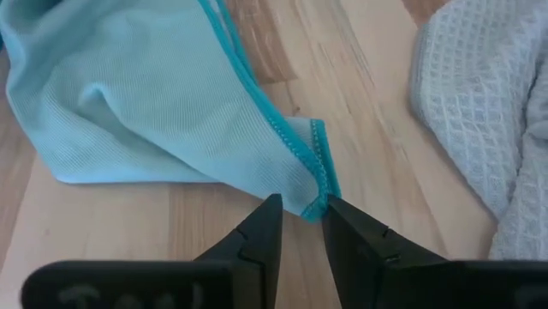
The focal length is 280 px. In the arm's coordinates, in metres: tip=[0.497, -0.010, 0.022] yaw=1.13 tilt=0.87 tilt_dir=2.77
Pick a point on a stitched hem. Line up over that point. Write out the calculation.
Stitched hem: pixel (319, 163)
Going straight down, the gripper lands at: (301, 212)
Error right in the picture ≈ 0.008 m
Error up in the picture ≈ 0.018 m
Picture right, in the arm's axes = (cos(yaw), sin(yaw)) = (cos(1.13), sin(1.13)) = (0.427, 0.904)
Picture up, in the arm's axes = (-sin(yaw), cos(yaw)) = (-0.904, 0.427)
Move = error right × picture right + error up × picture up = 0.008 × (0.427, 0.904) + 0.018 × (-0.904, 0.427) = (-0.013, 0.015) m
Target = tip + move = (0.497, -0.010) + (-0.013, 0.015) = (0.484, 0.005) m
Length of the move = √((-0.013)² + 0.015²) = 0.01985 m
Lined up to begin with (within 0.02 m)? 0.01985 < 0.02, so yes
